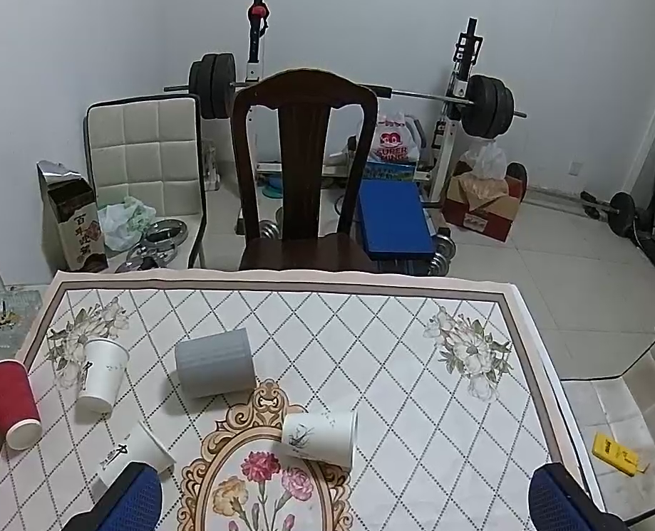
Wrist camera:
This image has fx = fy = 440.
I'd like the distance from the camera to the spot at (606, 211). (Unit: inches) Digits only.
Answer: 102.7
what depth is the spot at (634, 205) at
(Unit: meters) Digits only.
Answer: 2.409
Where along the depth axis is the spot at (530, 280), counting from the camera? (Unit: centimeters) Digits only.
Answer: 200.4
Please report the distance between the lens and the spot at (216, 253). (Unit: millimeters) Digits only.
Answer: 1945
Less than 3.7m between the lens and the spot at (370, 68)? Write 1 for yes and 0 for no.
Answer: 1
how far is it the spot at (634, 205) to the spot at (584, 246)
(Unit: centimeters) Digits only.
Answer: 60.3
